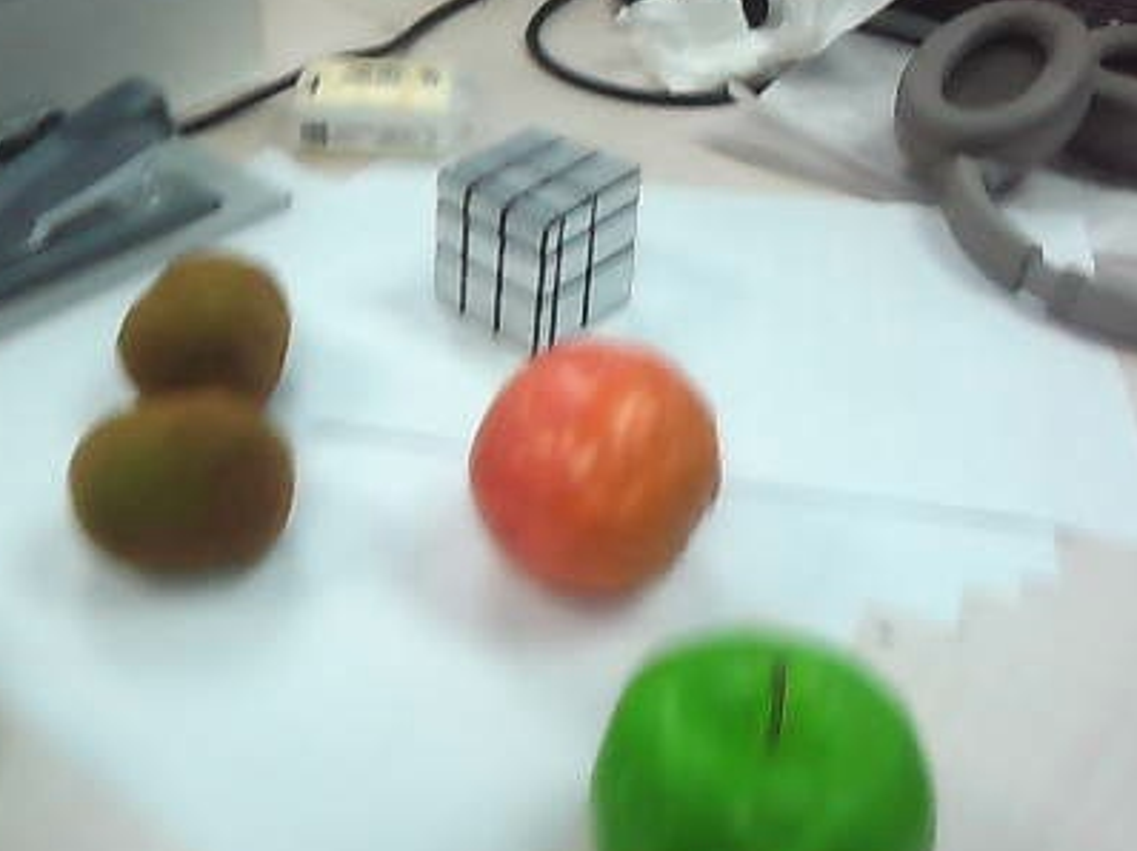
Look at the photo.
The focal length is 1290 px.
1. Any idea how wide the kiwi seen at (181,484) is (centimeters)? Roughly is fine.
Roughly 7 cm
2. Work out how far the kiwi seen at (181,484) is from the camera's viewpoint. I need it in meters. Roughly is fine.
Roughly 0.39 m
